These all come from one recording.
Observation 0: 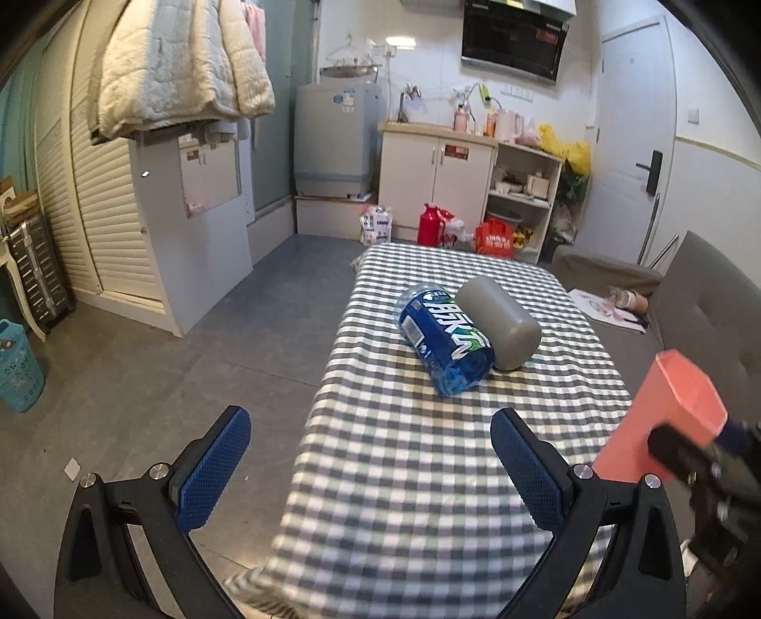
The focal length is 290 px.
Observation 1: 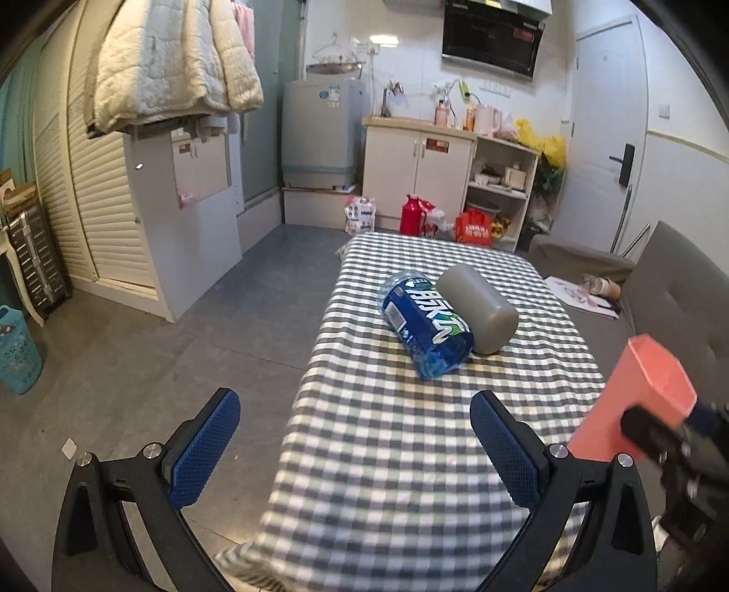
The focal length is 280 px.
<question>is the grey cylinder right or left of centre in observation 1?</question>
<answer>right</answer>
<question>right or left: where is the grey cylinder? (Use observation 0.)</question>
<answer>right</answer>
